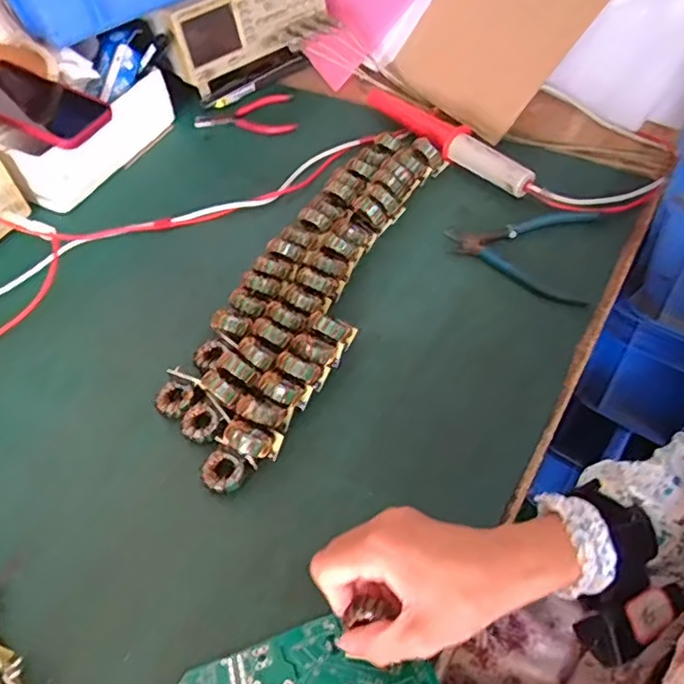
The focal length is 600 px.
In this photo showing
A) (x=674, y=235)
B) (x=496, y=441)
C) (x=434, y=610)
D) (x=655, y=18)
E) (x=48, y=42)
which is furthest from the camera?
(x=655, y=18)

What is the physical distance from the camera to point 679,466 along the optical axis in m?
0.38

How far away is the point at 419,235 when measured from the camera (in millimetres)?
614

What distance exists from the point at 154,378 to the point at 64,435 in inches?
3.39

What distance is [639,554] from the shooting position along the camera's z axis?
362 mm

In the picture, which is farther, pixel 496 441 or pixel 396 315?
pixel 396 315

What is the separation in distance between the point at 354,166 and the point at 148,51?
0.28 m

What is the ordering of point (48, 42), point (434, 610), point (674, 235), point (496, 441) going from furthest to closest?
point (48, 42), point (674, 235), point (496, 441), point (434, 610)

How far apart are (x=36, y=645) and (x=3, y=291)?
0.34m

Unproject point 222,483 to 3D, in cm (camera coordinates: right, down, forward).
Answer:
(-9.0, 10.7, 45.1)

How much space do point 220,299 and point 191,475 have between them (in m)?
0.18

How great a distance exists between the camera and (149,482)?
0.47m

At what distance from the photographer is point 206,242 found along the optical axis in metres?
0.62

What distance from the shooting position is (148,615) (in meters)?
0.41

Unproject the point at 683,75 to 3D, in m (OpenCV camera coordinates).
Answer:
(0.503, -0.393, 0.880)

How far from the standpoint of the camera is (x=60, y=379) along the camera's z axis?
1.738 ft

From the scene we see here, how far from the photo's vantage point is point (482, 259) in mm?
578

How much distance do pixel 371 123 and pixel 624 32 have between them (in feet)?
1.13

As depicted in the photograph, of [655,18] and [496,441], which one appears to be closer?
[496,441]

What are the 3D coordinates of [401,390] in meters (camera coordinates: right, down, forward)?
(0.051, 0.041, 0.507)

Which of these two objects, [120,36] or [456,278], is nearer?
[456,278]

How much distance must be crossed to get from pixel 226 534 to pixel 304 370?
0.14 meters

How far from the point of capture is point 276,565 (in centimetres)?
42.5
